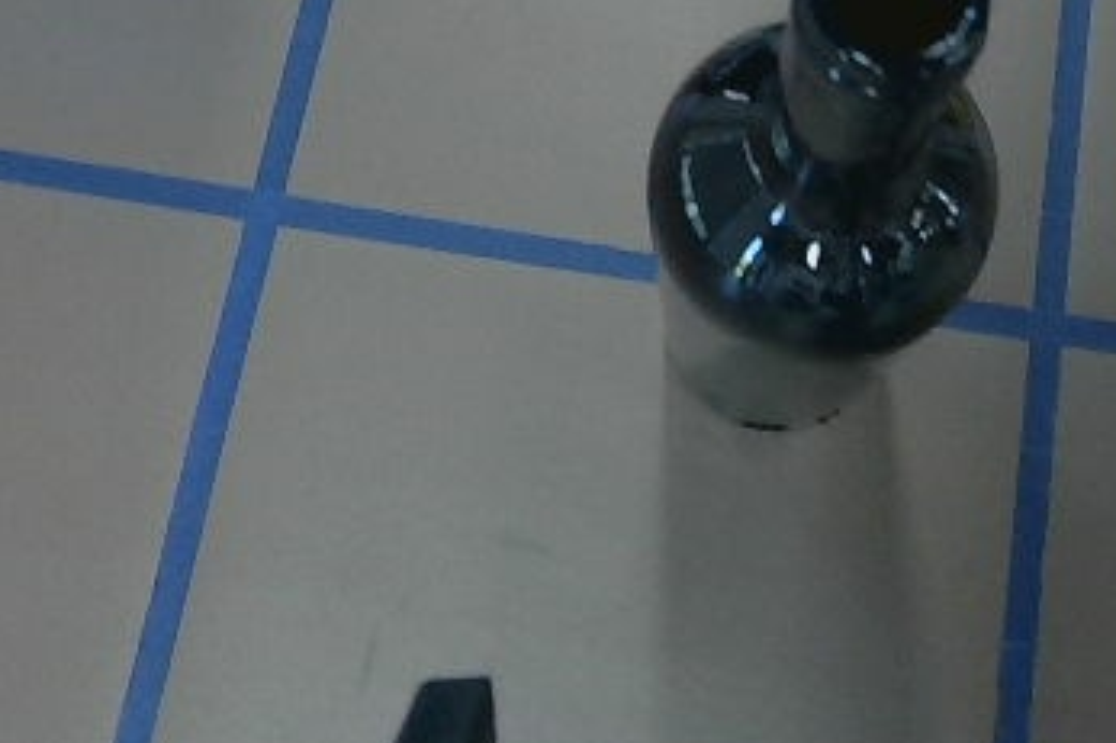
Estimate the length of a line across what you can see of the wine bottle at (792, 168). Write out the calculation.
Real size ≈ 6.9 cm
Opposite edges: (649, 173), (996, 161)
Size in pixels = √((996 - 649)² + (173 - 161)²) = 347 px
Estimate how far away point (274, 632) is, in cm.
41.9
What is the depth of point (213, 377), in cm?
43.8
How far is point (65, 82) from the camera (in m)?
0.461
